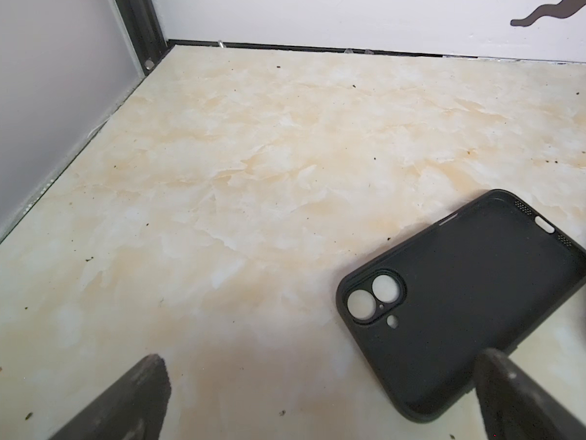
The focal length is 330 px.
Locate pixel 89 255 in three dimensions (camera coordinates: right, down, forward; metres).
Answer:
(-0.129, 0.020, 0.223)

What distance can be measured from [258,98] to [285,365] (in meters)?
0.239

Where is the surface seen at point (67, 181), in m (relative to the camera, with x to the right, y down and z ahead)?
(-0.173, -0.029, 0.266)

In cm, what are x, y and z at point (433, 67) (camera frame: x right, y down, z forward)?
(15.9, -16.1, 34.3)

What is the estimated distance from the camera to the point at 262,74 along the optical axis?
35.1 cm

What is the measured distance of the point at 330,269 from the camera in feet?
0.666

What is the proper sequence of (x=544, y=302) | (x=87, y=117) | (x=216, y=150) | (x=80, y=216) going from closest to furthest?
1. (x=544, y=302)
2. (x=80, y=216)
3. (x=216, y=150)
4. (x=87, y=117)

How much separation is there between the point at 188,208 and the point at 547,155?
0.941ft

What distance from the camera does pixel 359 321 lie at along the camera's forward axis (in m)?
0.180

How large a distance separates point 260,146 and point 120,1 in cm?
28.0

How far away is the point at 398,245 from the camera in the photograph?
19.6cm

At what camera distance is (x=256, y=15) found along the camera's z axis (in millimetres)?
402

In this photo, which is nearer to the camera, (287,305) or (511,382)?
(511,382)

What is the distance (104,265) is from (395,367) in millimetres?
181

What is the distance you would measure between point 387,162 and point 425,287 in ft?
0.346

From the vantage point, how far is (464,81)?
12.66 inches

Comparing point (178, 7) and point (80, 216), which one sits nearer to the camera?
point (80, 216)

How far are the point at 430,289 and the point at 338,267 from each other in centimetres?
5.5

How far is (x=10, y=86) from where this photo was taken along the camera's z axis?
292 millimetres

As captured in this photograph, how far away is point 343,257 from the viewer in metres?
0.207

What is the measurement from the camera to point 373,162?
0.257 metres

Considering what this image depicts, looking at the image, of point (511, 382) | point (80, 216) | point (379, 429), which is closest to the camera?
point (511, 382)

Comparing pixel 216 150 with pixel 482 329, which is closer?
pixel 482 329
